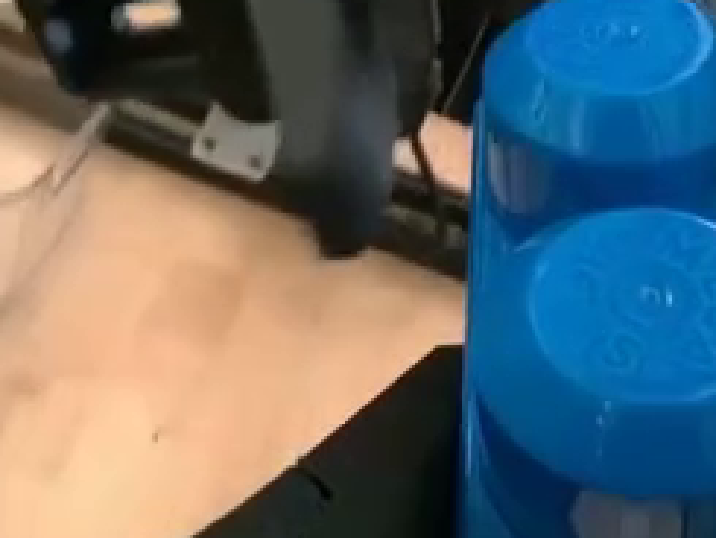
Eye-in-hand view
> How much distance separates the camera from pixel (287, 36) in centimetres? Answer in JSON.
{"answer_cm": 10.5}
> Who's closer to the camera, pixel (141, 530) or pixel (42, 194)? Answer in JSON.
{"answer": "pixel (141, 530)"}
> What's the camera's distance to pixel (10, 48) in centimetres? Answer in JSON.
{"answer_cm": 65.4}
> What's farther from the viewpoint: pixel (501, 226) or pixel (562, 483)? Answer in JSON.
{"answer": "pixel (501, 226)"}
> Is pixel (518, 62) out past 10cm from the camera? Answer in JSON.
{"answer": false}
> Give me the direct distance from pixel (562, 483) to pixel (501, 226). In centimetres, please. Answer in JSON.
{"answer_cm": 3.2}
